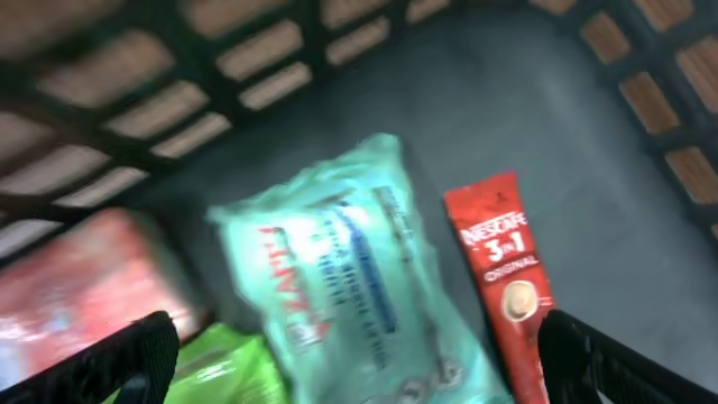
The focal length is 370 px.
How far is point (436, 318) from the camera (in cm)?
13.9
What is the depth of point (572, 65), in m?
0.168
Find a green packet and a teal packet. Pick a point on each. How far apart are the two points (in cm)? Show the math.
Green packet: pixel (226, 370), depth ≈ 13.5 cm
Teal packet: pixel (330, 251), depth ≈ 12.9 cm
Difference in the image plane ≈ 6.0 cm
Depth difference = 13.5 − 12.9 = 0.6 cm
Total distance = √(difference in the image plane² + depth difference²) = √(6.0² + 0.6²) = 6.0 cm
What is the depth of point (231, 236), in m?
0.135
